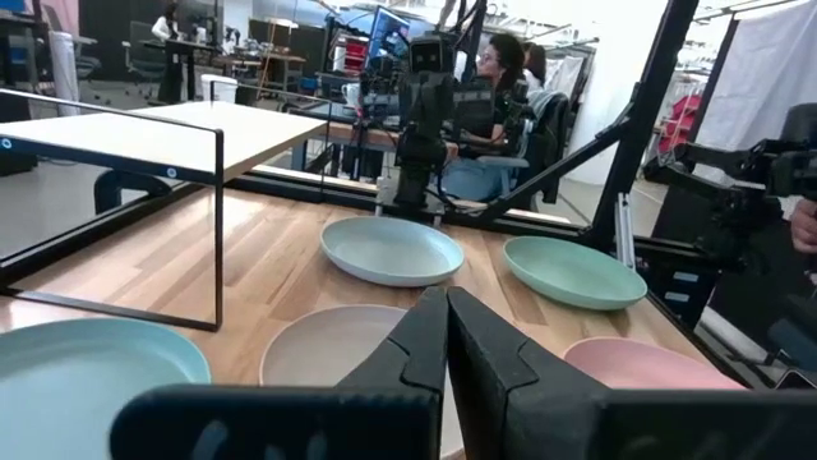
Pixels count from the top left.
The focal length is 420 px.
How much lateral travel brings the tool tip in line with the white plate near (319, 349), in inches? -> left: 3.7 in
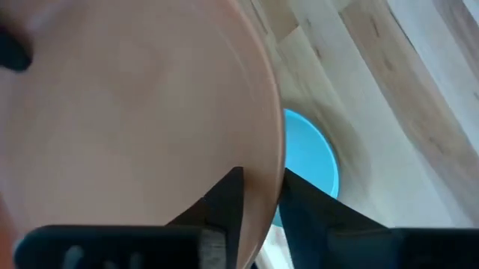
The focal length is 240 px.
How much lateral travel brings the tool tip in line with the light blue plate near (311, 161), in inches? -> right: 3.4 in
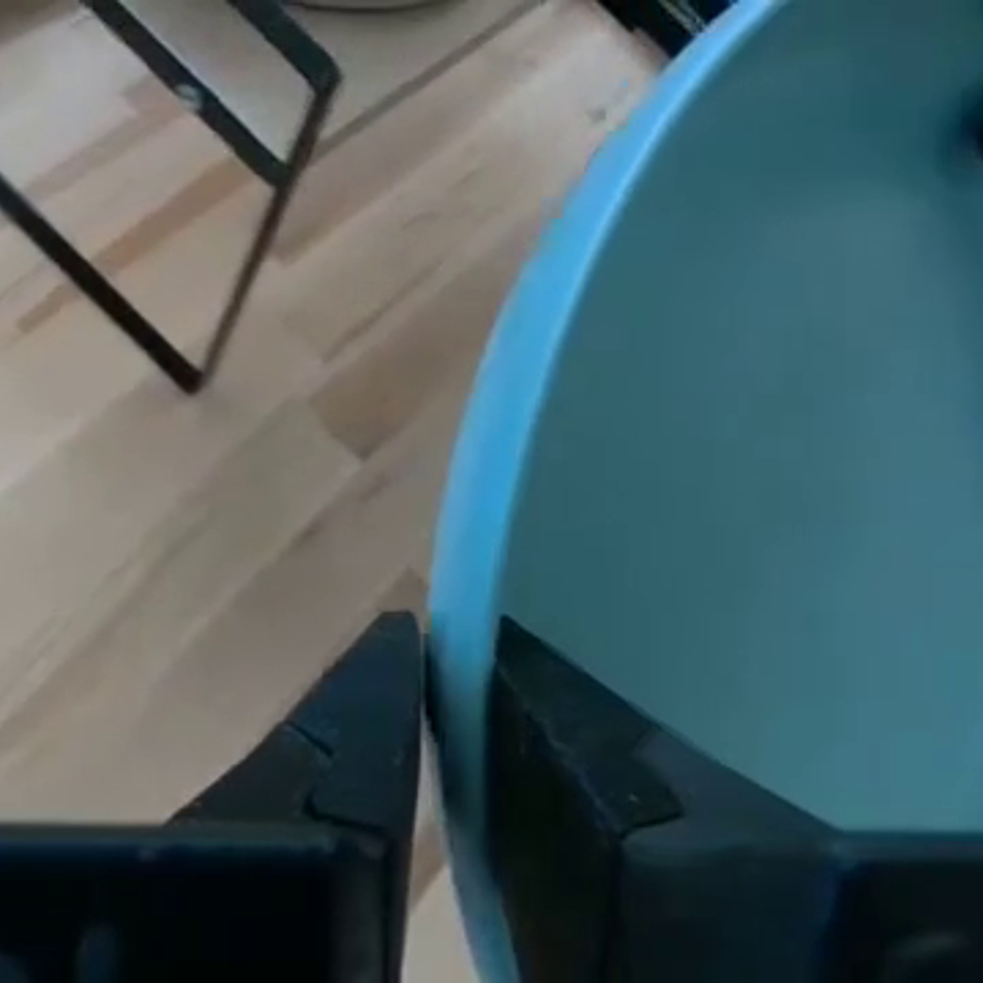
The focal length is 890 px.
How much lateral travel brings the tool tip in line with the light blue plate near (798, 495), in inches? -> right: 2.5 in
